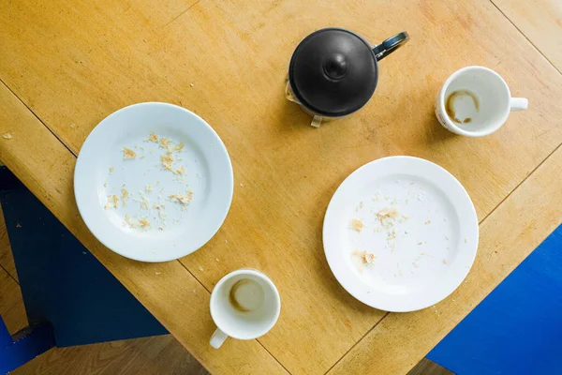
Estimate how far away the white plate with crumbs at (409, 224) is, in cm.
82.0
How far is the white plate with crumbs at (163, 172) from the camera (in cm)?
77.6
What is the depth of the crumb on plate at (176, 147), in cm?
78.6
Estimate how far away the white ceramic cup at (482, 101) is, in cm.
80.8
